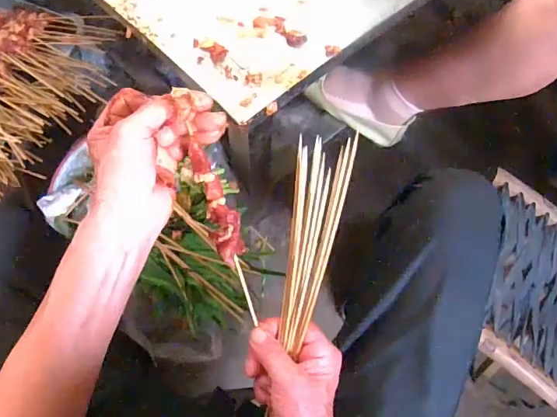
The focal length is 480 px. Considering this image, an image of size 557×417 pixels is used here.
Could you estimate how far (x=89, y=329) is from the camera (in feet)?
1.04

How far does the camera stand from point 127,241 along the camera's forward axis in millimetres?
332

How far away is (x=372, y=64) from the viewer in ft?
2.36

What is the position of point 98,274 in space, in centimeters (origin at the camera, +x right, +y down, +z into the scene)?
(-12.7, 4.6, 31.9)

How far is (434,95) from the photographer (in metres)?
0.68

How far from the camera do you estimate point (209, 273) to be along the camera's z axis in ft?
1.89

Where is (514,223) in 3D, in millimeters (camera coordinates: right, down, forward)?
(336, 8, 617)

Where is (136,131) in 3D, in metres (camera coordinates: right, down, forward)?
(-0.100, -0.058, 0.332)

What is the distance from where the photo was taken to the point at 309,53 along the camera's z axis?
404 millimetres

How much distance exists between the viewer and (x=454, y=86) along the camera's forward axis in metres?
0.64

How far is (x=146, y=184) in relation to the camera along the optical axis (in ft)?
1.11

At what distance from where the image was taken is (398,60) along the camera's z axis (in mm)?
684
